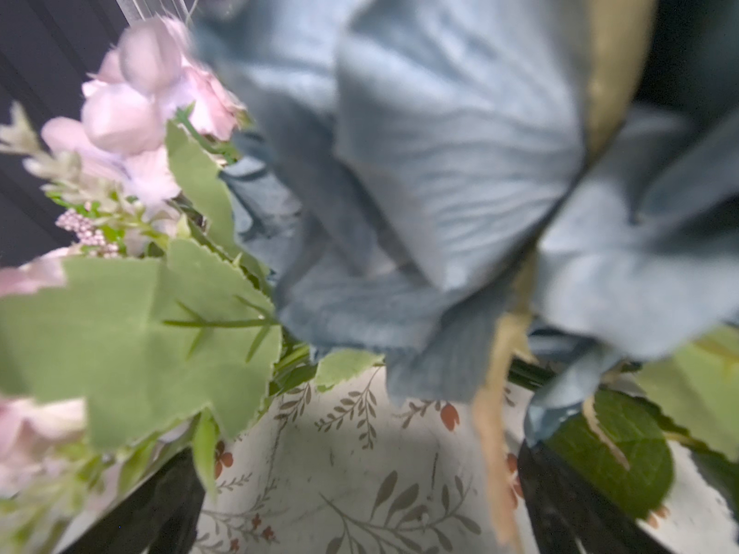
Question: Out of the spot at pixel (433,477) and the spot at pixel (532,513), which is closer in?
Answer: spot at pixel (532,513)

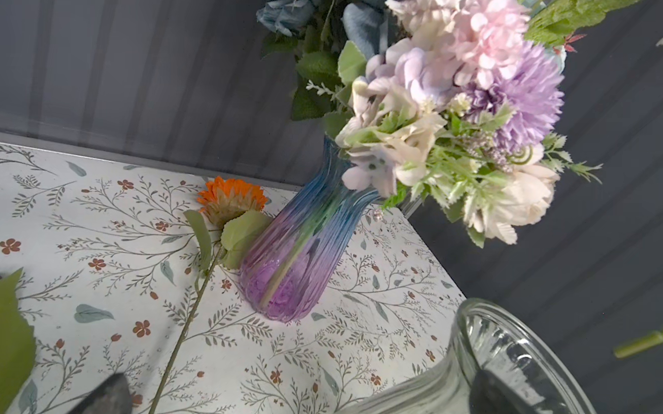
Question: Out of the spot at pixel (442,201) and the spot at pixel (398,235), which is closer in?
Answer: spot at pixel (442,201)

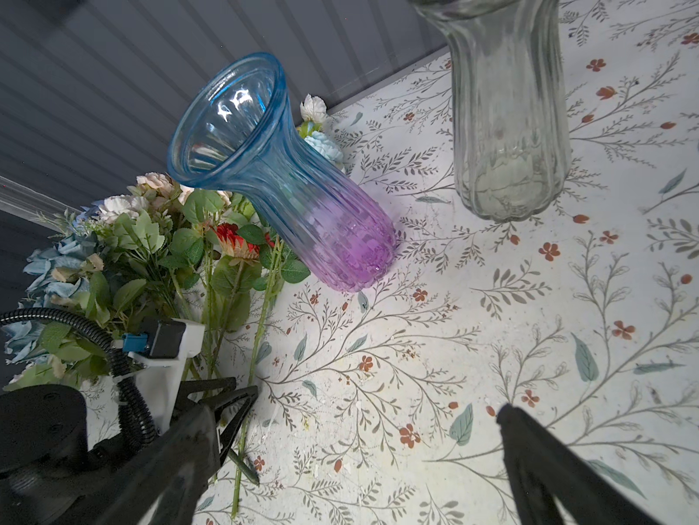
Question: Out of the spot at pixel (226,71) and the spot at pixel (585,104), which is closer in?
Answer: spot at pixel (226,71)

